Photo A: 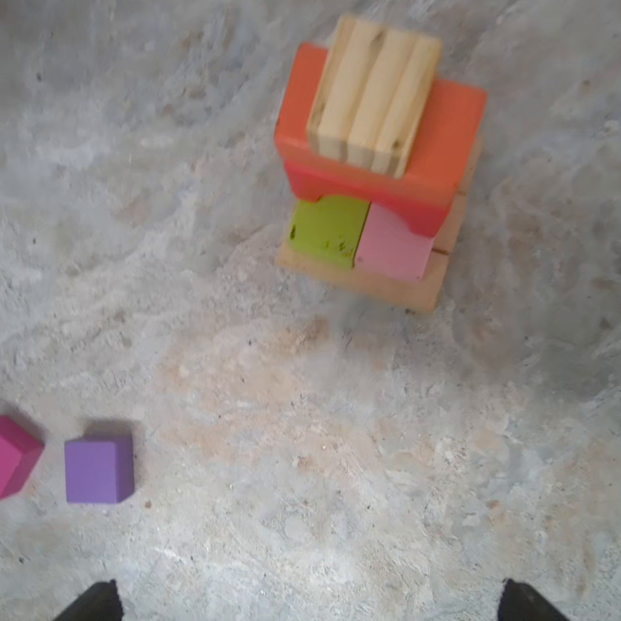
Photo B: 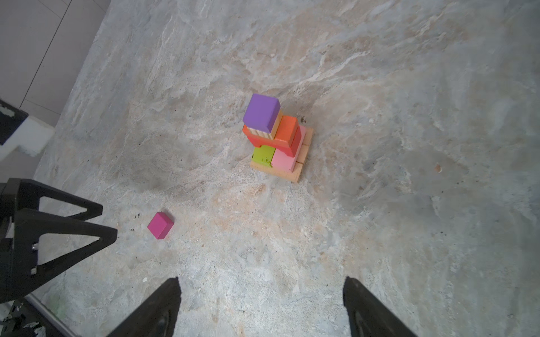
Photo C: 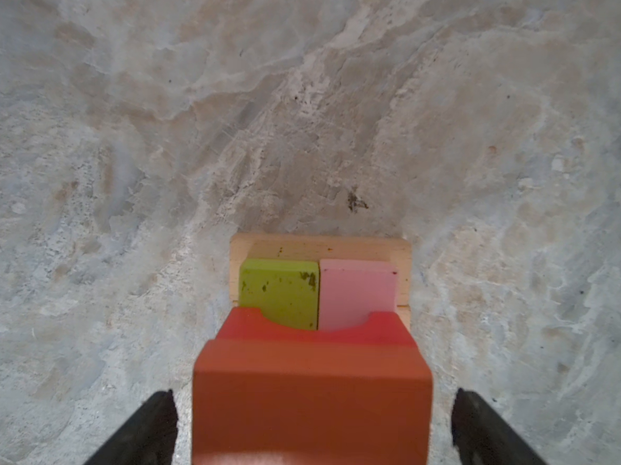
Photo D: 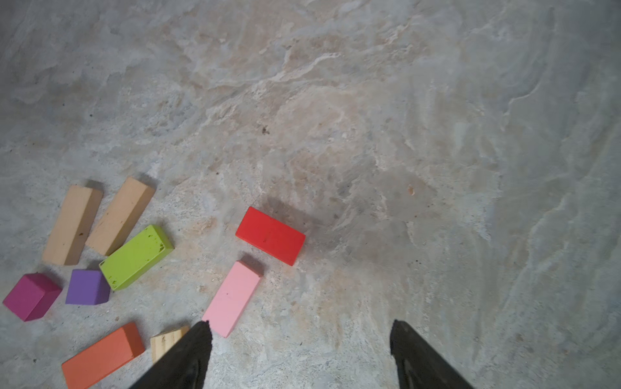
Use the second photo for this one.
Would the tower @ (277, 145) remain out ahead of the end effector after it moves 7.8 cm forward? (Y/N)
Y.
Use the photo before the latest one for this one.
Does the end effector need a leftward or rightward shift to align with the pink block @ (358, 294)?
Right.
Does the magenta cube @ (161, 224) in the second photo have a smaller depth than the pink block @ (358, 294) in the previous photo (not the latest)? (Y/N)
N.
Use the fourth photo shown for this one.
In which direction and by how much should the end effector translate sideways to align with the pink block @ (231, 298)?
Left 6.3 cm.
